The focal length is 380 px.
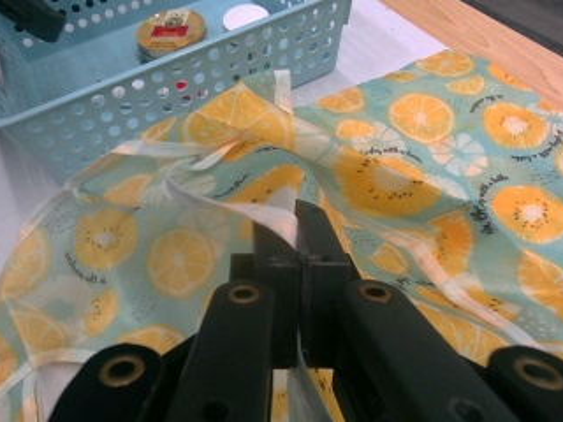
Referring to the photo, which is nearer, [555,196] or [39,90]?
[555,196]

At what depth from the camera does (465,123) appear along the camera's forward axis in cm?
31.6

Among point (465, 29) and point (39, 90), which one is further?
point (465, 29)

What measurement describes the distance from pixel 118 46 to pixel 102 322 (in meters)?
0.30

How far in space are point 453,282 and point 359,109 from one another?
0.16 meters

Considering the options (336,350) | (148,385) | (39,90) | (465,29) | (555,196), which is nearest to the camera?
(148,385)

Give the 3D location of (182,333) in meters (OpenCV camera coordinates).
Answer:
(-0.060, 0.074, 0.228)

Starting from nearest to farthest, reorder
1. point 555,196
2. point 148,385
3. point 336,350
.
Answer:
1. point 148,385
2. point 336,350
3. point 555,196

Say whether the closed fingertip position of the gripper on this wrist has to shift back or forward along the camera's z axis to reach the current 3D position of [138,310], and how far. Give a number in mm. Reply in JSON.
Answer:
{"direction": "forward", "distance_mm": 117}

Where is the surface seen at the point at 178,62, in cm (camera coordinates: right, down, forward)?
(-7.2, -10.5, 26.3)

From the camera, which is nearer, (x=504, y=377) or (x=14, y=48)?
(x=504, y=377)

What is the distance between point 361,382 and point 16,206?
0.32 metres

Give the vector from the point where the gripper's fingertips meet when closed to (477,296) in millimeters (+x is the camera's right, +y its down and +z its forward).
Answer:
(116, 44, 123)

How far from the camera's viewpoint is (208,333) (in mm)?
62

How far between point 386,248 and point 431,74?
0.623 ft

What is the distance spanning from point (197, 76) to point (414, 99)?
0.593ft

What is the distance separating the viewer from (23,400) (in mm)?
205

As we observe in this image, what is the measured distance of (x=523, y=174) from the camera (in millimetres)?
288

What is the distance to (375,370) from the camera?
60 mm

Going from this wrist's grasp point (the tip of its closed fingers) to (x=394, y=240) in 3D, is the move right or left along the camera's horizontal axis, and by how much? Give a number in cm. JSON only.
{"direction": "right", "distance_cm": 7.0}

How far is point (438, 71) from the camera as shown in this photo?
0.35m

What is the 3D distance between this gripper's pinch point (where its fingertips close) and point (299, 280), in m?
0.03

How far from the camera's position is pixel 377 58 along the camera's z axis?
0.37 m

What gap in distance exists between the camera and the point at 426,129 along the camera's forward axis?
1.029 feet

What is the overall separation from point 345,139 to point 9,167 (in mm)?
286

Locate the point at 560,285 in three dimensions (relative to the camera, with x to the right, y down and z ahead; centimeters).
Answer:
(16.8, 4.5, 24.4)

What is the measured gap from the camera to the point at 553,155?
296mm
